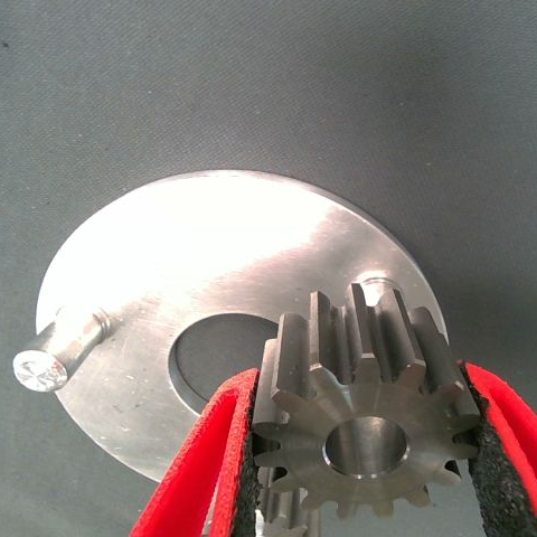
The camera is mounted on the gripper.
**How wide is the gear at (x=365, y=402) from the gripper's point of view?
(A) 4.1 cm (B) 7.2 cm**
A

**Distance from camera: which is greater, the round silver carrier disc or the gear at (x=365, y=402)?
(A) the round silver carrier disc (B) the gear**
A

